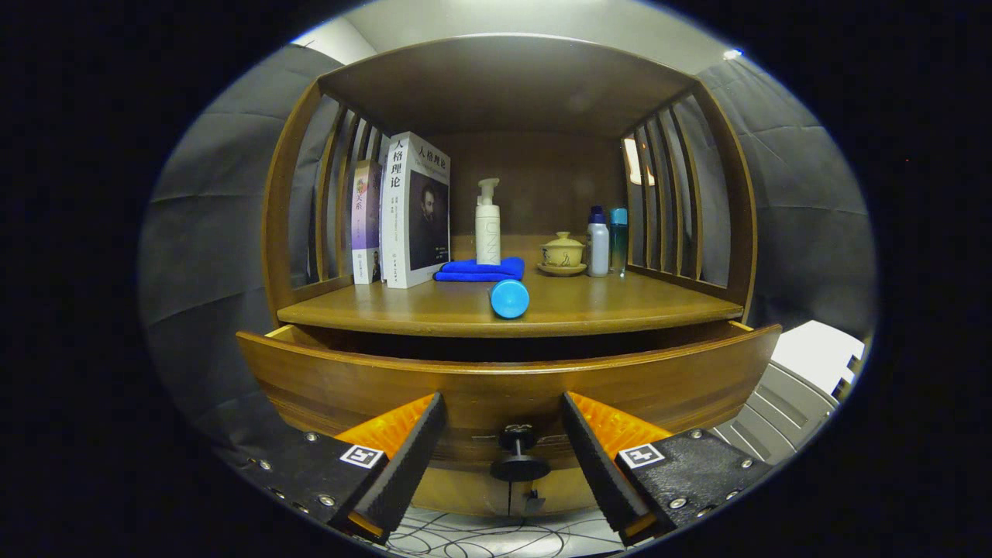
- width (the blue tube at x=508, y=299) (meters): 0.034
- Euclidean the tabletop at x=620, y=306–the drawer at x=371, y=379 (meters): 0.242
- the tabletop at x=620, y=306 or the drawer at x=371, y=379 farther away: tabletop
